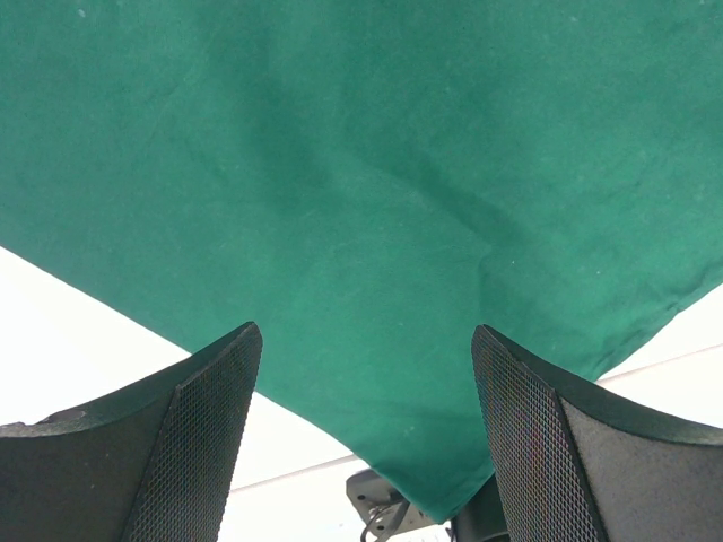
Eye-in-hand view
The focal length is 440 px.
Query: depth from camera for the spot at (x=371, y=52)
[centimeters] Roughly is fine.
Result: The camera is 19 cm from the spot at (x=371, y=52).
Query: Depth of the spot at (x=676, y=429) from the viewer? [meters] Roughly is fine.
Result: It's roughly 0.06 m from the lens.
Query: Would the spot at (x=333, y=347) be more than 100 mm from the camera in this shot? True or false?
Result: True
